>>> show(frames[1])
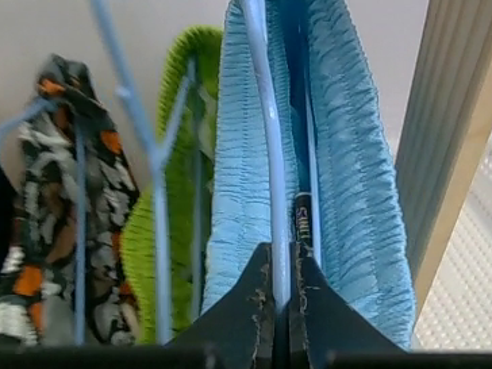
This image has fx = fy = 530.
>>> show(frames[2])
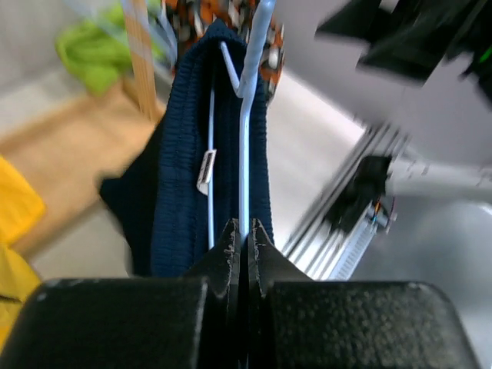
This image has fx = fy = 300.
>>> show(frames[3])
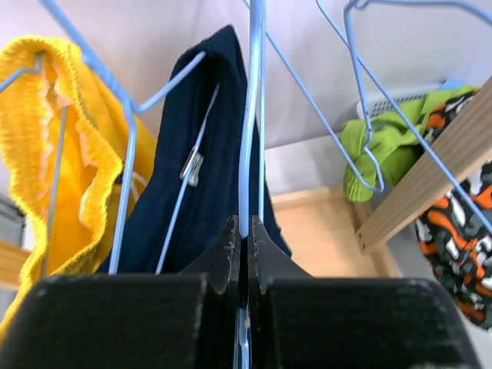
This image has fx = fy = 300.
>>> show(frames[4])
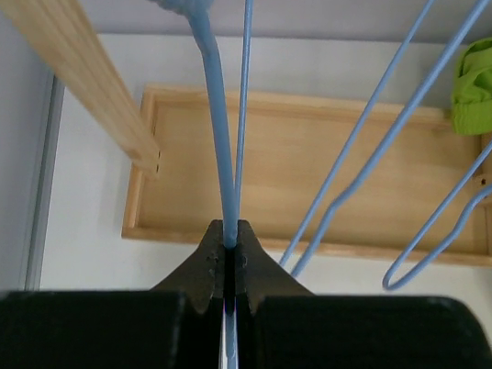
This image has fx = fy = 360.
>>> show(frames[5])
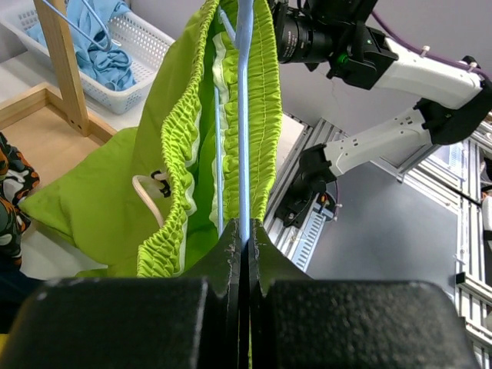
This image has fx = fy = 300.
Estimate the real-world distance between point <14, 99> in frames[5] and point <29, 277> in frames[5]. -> 15.0 inches.
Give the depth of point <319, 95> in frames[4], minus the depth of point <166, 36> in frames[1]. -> 4.8 inches.
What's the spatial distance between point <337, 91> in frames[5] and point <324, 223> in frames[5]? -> 15.7 inches.
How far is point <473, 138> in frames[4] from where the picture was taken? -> 23.8 inches.
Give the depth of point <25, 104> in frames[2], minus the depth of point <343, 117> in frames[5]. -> -9.2 inches.
